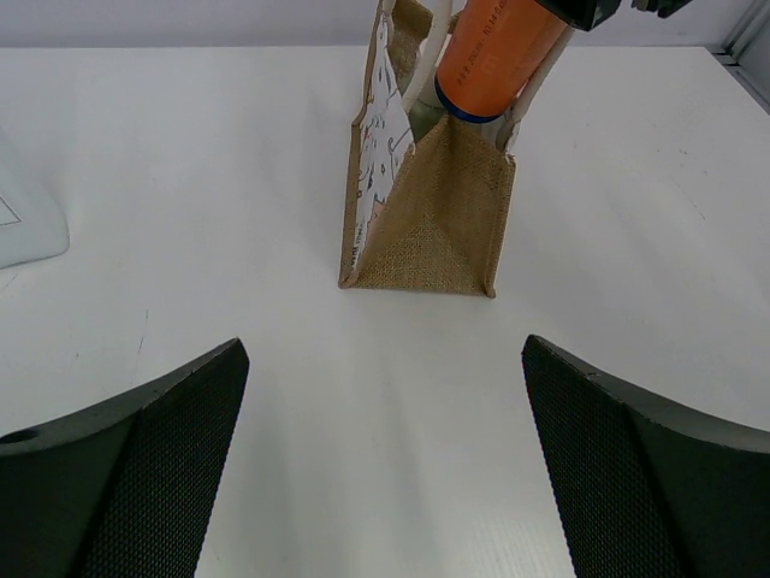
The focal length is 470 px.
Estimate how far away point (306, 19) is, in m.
0.591
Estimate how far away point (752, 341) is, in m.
0.427
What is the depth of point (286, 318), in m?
0.387
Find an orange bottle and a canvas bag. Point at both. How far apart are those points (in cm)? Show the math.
Orange bottle: at (501, 41), depth ~ 24.2 cm
Canvas bag: at (428, 201), depth ~ 35.4 cm
Difference across the image ~ 6.8 cm
Depth difference = 35.4 - 24.2 = 11.2 cm
Distance = sqrt(difference across the image**2 + depth difference**2) = sqrt(6.8**2 + 11.2**2) = 13.1 cm
